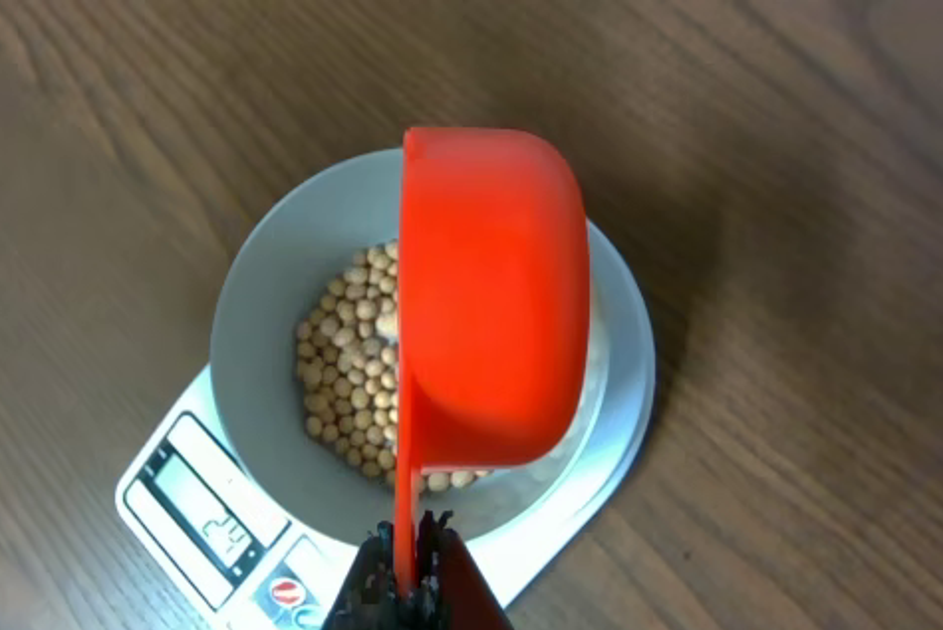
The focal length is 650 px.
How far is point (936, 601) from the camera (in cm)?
21.7
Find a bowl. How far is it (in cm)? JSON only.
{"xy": [334, 217], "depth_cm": 21.5}
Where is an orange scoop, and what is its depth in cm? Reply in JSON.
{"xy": [493, 235], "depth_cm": 9.1}
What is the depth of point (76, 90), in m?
0.335
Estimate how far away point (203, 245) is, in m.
0.305
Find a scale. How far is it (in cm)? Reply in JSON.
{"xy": [255, 569], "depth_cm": 26.2}
